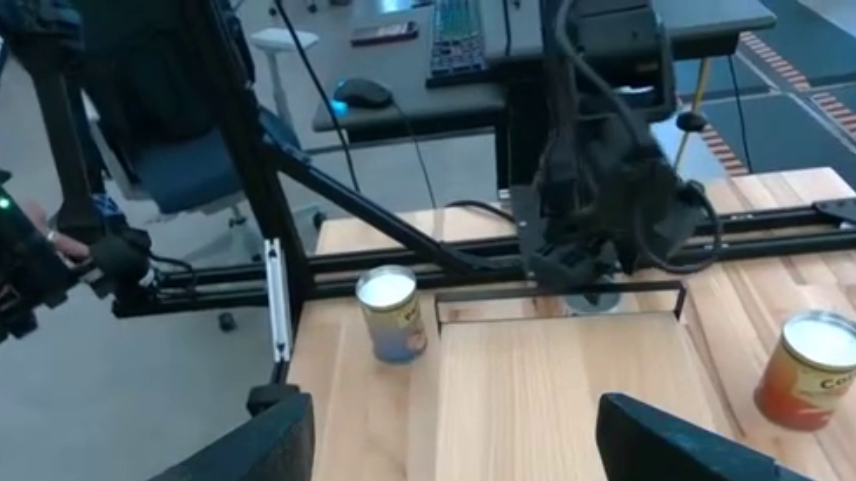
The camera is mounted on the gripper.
the labelled can at (823, 349) span:
11.4cm.
depth at the labelled can at (823, 349):
48.9cm.
